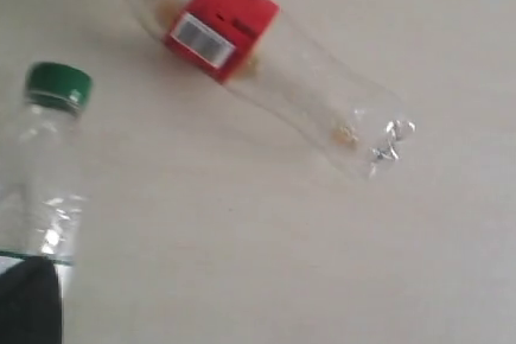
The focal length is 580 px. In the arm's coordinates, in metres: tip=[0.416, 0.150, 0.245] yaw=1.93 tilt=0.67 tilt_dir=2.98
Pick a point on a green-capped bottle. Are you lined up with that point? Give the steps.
Green-capped bottle: pixel (7, 202)
Where the gripper would land if lowered vertically: (143, 275)
Error right in the picture ~ -0.075 m
Error up in the picture ~ 0.039 m
Picture right, in the arm's axes = (cos(yaw), sin(yaw)) = (cos(1.93), sin(1.93)) = (-0.352, 0.936)
Picture up, in the arm's axes = (-sin(yaw), cos(yaw)) = (-0.936, -0.352)
Move = error right * picture right + error up * picture up = -0.075 * (-0.352, 0.936) + 0.039 * (-0.936, -0.352) = (-0.010, -0.084) m
New position = tip + move = (0.416, 0.150) + (-0.010, -0.084) = (0.406, 0.066) m
Length of the move = sqrt((-0.010)**2 + (-0.084)**2) = 0.085 m
Lined up (within 0.02 m)? 0.085 >= 0.02, so no
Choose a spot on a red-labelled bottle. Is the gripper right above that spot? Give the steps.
Red-labelled bottle: pixel (233, 46)
Where the gripper would land if lowered vertically: (143, 275)
Error right in the picture ~ 0.036 m
Error up in the picture ~ 0.133 m
Picture right, in the arm's axes = (cos(yaw), sin(yaw)) = (cos(1.93), sin(1.93)) = (-0.352, 0.936)
Picture up, in the arm's axes = (-sin(yaw), cos(yaw)) = (-0.936, -0.352)
Move = error right * picture right + error up * picture up = 0.036 * (-0.352, 0.936) + 0.133 * (-0.936, -0.352) = (-0.137, -0.013) m
New position = tip + move = (0.416, 0.150) + (-0.137, -0.013) = (0.279, 0.137) m
Length of the move = sqrt((-0.137)**2 + (-0.013)**2) = 0.138 m
Lined up (within 0.02 m)? 0.138 >= 0.02, so no
